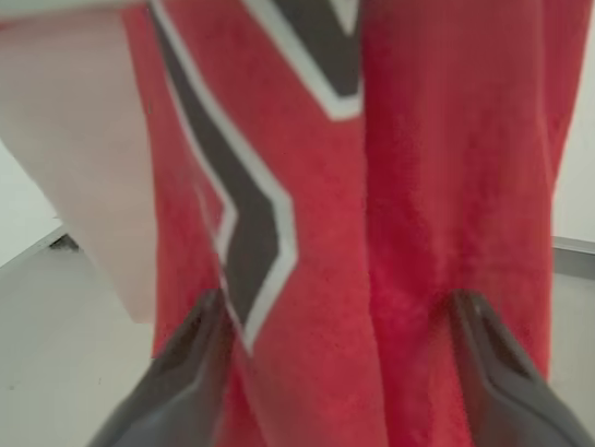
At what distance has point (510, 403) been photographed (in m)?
0.080

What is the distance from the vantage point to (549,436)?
0.072 m

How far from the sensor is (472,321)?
9.7 centimetres

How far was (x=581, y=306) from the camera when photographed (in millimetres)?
756

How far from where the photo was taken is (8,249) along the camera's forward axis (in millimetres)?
847

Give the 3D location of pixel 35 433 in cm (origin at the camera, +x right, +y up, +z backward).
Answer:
(-33.3, -26.7, -67.2)

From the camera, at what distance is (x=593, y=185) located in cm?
72.4

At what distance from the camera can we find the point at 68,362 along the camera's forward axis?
0.772m

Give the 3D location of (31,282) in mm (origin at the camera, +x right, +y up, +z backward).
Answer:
(-466, -105, -948)

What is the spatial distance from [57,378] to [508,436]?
30.98 inches

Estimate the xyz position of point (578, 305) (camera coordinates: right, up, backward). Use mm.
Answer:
(411, -120, -757)

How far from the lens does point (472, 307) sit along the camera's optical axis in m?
0.102

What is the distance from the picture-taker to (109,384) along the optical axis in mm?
728

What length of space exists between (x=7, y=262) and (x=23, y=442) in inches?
11.85
